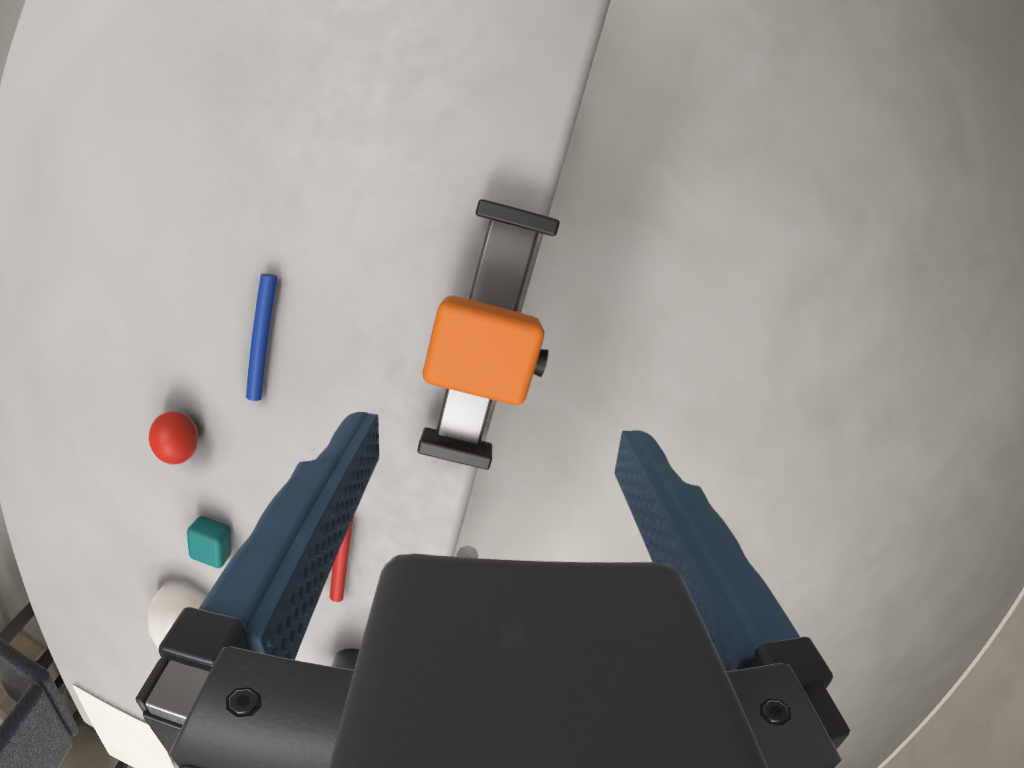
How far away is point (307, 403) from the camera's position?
1.621ft

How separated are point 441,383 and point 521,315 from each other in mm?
84

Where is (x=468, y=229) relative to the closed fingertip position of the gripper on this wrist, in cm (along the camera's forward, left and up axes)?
(28.1, 3.6, 16.3)

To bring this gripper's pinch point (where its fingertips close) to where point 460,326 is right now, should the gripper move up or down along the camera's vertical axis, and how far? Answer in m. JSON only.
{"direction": "up", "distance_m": 0.064}

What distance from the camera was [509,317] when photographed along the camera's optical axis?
0.381 metres

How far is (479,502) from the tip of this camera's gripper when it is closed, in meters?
1.292

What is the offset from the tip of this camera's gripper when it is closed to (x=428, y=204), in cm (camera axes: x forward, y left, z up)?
(27.3, 7.3, 18.6)

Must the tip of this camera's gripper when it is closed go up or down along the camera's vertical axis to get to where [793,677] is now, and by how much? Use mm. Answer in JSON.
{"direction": "down", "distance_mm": 21}

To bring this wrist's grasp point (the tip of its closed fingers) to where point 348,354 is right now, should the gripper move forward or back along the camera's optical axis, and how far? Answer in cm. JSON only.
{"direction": "forward", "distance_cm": 31.3}

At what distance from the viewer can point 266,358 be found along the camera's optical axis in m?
0.478

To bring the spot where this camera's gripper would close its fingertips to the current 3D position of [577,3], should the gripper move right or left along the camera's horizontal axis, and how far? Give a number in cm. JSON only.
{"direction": "right", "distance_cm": 6.7}

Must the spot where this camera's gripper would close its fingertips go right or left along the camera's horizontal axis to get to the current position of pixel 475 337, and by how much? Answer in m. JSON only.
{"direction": "left", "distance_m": 0.023}

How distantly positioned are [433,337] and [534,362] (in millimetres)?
80

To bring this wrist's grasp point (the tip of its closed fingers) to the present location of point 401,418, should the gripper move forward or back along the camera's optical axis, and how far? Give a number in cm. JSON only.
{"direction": "forward", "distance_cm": 33.5}

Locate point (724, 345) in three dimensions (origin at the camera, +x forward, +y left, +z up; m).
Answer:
(1.300, -0.584, 0.106)

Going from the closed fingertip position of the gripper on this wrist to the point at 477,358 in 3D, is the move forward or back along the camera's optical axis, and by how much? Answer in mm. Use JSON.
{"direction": "forward", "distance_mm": 216}

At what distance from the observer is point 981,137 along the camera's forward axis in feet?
3.580

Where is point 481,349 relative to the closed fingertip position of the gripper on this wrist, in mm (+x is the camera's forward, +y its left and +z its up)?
(214, 19, 47)

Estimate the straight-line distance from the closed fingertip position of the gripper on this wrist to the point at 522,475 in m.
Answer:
1.250

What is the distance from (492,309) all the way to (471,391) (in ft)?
0.218
